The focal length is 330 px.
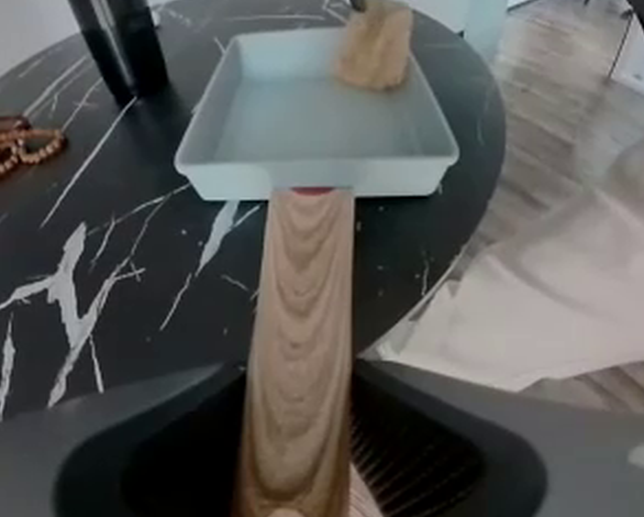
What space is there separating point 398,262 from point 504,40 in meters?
2.660

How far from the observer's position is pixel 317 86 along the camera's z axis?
272 millimetres

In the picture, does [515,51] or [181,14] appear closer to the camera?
[181,14]

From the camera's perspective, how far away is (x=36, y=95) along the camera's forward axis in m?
0.325

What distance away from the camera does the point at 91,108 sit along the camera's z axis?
11.26 inches

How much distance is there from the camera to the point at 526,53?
1.815m

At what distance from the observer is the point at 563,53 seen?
72.10 inches

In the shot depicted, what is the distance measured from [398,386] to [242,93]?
0.905ft

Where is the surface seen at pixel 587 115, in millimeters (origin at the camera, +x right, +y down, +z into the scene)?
(1454, -703, 1431)

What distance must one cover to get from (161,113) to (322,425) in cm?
29.7

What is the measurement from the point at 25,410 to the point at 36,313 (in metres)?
0.058

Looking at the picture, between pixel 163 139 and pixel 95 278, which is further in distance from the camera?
pixel 163 139

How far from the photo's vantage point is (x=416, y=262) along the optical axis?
177 mm

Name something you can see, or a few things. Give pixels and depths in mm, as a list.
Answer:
- pale blue square pan (317, 172): 175 mm

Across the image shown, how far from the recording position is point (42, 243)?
0.188 m

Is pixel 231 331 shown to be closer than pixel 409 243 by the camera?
Yes

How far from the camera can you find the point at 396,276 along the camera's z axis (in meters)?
0.173

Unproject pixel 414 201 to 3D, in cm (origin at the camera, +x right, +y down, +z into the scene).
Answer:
(5.7, -3.4, 20.0)
